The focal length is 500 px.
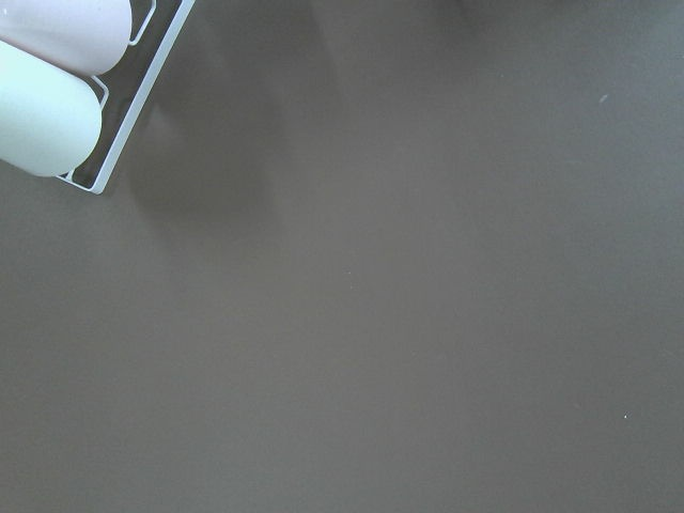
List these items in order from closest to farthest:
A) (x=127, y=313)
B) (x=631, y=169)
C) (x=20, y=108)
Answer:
(x=20, y=108) → (x=631, y=169) → (x=127, y=313)

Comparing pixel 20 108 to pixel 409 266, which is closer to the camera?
pixel 20 108

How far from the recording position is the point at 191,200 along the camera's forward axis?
0.421 m

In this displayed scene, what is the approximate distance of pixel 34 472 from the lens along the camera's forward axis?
0.417 m

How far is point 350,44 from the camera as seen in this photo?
418 millimetres

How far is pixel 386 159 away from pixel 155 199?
0.651ft

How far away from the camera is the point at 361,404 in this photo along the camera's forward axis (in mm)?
397

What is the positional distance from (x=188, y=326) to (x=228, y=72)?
0.718ft

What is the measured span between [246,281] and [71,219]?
0.164 meters

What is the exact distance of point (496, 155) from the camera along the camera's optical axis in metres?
0.402

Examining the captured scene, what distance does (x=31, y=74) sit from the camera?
305mm

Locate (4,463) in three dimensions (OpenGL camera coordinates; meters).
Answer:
(-0.287, -0.174, -0.420)

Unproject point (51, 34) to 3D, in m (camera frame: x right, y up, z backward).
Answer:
(-0.183, 0.142, -0.312)

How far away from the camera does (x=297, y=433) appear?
0.400m

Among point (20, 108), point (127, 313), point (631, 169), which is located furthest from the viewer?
point (127, 313)

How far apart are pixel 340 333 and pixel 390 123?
17.8 centimetres

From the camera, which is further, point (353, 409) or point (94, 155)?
point (94, 155)

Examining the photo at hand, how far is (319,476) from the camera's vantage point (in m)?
0.396

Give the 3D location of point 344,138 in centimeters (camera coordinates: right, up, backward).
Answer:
(0.2, 10.1, -41.4)

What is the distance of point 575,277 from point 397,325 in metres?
0.145

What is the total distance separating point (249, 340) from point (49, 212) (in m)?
0.209

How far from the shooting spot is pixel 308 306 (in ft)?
1.334
